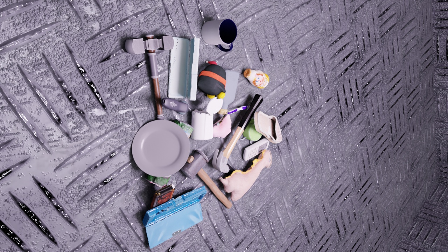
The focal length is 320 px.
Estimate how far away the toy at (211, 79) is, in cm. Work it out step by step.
Edge pixels: (211, 60), (211, 98)
True size parallel to the image plane ≈ 12.8 cm
Size in pixels = 98 - 60 = 38 px
Distance = focal length × true size / size in pixels = 320 × 12.8 / 38 = 107.8 cm
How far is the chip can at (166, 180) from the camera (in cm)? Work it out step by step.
Edge pixels: (184, 122), (155, 184)
True size parallel to the image plane ≈ 22.7 cm
Size in pixels = √((184 - 155)² + (184 - 122)²) = 68 px
Distance = focal length × true size / size in pixels = 320 × 22.7 / 68 = 106.8 cm
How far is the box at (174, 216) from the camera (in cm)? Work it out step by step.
Edge pixels: (143, 223), (206, 191)
True size parallel to the image plane ≈ 24.9 cm
Size in pixels = √((206 - 143)² + (223 - 191)²) = 71 px
Distance = focal length × true size / size in pixels = 320 × 24.9 / 71 = 112.2 cm
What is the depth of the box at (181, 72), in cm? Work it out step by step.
Edge pixels: (185, 38), (181, 98)
True size parallel to the image plane ≈ 19.5 cm
Size in pixels = √((185 - 181)² + (98 - 38)²) = 60 px
Distance = focal length × true size / size in pixels = 320 × 19.5 / 60 = 104.0 cm
